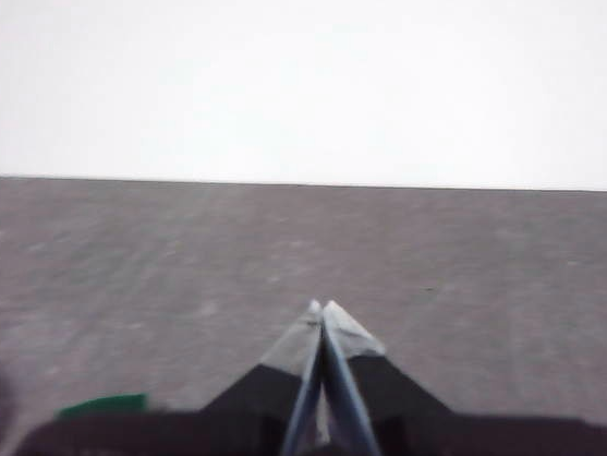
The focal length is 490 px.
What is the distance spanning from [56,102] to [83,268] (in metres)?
0.353

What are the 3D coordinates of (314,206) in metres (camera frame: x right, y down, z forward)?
(0.017, -0.034, 0.772)

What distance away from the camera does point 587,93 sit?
0.721 meters

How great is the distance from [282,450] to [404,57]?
0.731 metres

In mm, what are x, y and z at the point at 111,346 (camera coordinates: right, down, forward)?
(-192, 119, 506)

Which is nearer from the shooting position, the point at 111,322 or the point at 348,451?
the point at 348,451

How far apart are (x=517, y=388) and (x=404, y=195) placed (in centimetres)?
41.0

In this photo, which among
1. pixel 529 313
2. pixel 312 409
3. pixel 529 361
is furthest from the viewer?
pixel 529 313

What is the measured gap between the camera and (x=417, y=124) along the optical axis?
30.57 inches

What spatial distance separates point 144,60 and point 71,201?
0.252 meters

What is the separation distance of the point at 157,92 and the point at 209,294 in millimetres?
393

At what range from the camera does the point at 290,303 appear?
0.558 meters

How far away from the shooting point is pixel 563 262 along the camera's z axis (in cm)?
61.3

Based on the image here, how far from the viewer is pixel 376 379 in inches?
3.56

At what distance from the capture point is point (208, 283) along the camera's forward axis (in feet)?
1.962

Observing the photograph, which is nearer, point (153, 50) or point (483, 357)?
point (483, 357)

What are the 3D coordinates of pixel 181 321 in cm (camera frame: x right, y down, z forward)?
(-13.1, 10.1, 53.7)

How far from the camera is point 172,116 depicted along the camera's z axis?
0.819 m

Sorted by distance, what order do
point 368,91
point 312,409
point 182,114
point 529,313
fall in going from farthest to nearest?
point 182,114 > point 368,91 > point 529,313 > point 312,409

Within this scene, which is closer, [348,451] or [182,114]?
[348,451]

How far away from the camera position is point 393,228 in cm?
70.1

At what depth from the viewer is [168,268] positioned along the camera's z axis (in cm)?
62.7

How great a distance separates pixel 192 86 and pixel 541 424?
802 millimetres
